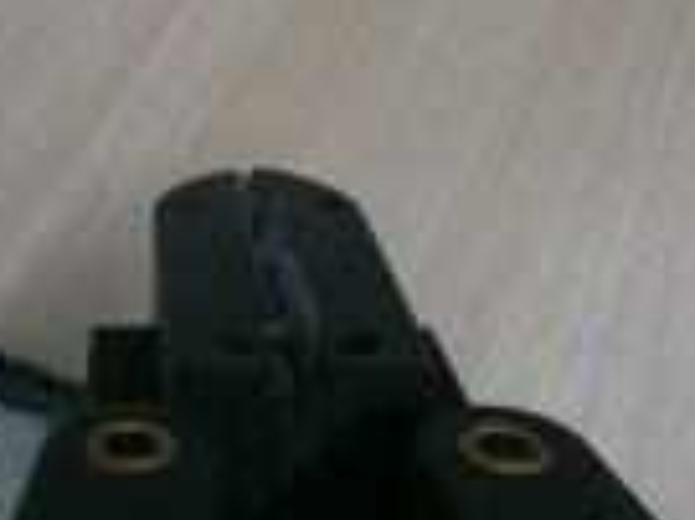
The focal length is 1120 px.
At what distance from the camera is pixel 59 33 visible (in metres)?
0.13

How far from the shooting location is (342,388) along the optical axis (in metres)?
0.08

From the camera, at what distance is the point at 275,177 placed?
0.10 metres

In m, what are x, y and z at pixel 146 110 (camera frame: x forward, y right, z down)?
(0.131, -0.024, -0.018)

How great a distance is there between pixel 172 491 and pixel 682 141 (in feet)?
0.35

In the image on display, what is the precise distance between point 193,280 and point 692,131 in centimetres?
9.0

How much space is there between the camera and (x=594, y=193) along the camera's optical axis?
147 millimetres

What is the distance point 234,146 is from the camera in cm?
13.3

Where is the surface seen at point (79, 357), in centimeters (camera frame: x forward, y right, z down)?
(11.9, -2.9, 1.1)

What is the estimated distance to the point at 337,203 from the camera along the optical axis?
0.10 meters

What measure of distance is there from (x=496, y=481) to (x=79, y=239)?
6.7 centimetres

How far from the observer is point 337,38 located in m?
0.14

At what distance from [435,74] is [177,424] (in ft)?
0.27

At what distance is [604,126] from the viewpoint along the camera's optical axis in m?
0.15

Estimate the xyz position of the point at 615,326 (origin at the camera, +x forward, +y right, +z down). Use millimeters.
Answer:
(141, 31, 8)

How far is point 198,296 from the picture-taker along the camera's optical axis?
0.280ft

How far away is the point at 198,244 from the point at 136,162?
1.57 inches

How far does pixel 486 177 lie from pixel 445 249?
12mm
